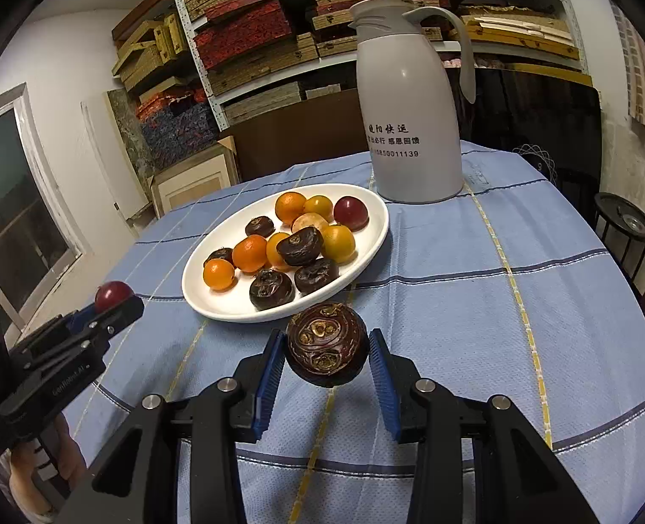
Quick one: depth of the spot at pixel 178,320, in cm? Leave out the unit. 28.2
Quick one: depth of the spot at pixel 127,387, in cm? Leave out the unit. 21.3
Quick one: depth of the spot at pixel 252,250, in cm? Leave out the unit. 27.9
